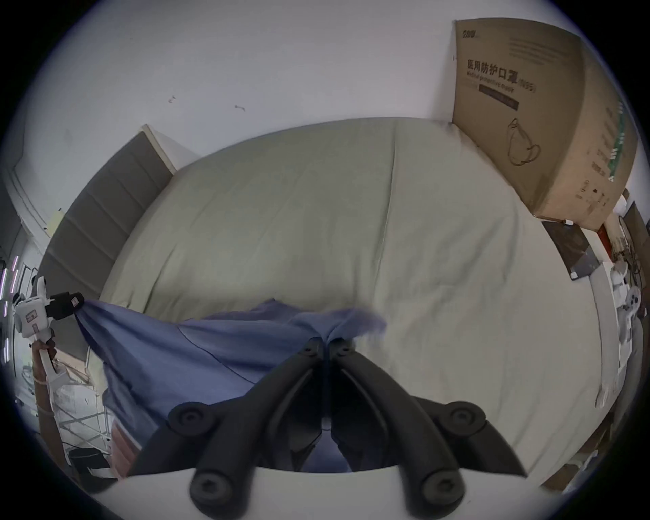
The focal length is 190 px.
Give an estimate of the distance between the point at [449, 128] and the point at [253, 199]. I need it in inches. 29.1 inches.
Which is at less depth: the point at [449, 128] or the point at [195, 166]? The point at [449, 128].
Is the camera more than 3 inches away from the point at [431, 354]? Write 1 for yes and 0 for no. 1
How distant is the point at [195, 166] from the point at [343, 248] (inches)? 36.2 inches.
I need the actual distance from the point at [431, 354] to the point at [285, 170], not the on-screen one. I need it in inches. 20.2 inches.
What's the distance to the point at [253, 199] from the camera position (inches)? 16.9 inches.
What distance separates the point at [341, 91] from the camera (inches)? 22.2 inches.
